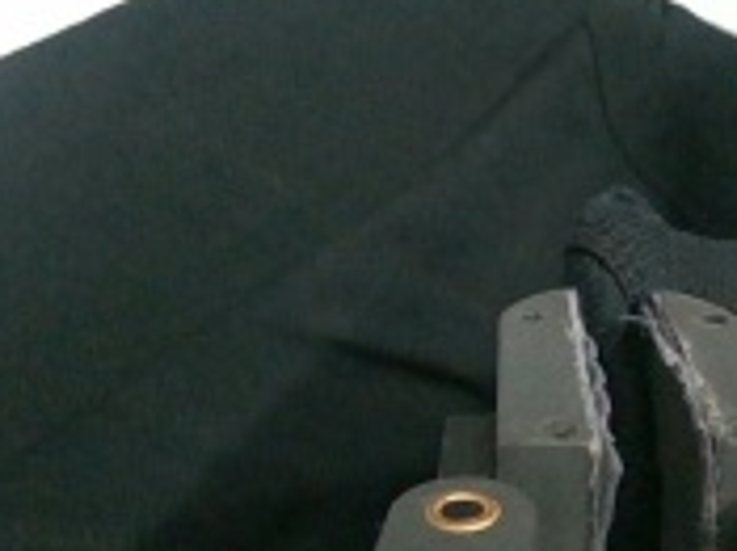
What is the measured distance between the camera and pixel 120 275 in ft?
0.69

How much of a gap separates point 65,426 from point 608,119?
0.584 feet

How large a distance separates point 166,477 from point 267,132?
10.1cm

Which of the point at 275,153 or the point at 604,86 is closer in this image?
the point at 275,153

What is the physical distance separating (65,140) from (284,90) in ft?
0.19

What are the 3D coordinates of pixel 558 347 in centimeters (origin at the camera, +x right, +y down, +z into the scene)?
(2.1, 0.8, 9.7)

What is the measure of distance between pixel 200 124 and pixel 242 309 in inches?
2.34

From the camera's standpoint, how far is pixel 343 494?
18.6cm

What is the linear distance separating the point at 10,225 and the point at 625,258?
13.9 centimetres

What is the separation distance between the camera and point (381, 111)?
0.859 feet

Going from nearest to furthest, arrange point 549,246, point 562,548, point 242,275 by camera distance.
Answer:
point 562,548 < point 242,275 < point 549,246

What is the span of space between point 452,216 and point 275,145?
0.05 meters

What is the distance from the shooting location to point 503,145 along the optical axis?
261 millimetres

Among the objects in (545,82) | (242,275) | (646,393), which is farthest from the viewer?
(545,82)

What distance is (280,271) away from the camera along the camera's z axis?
21.9cm

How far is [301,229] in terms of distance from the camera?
229 mm

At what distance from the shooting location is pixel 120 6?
10.39 inches

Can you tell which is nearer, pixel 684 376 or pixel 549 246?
pixel 684 376

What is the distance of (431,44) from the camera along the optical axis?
28.4cm

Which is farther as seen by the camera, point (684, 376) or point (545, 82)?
point (545, 82)

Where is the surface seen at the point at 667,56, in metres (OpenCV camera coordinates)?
(0.104, -0.076, 0.306)

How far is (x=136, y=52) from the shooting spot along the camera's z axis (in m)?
0.26

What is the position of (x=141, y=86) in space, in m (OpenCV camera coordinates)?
(-0.057, -0.048, 0.249)
